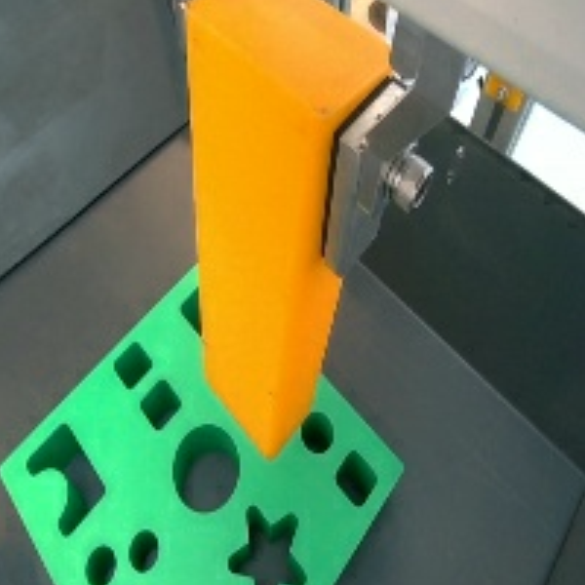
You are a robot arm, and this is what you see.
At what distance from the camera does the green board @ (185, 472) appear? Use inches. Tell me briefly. The green board @ (185, 472) appears at a camera distance of 15.4 inches.
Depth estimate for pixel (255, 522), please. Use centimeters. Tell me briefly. The range from the camera to pixel (255, 522) is 37.2 centimeters.
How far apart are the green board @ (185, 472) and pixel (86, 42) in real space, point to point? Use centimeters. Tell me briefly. Going straight from the green board @ (185, 472) to pixel (86, 42) covers 39.0 centimeters.
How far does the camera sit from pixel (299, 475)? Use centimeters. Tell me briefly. The z-distance from the camera to pixel (299, 475) is 35.7 centimeters.
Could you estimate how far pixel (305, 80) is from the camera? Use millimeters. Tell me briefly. The camera is separated from pixel (305, 80) by 105 millimeters.
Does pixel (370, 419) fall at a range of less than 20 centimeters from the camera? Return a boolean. false
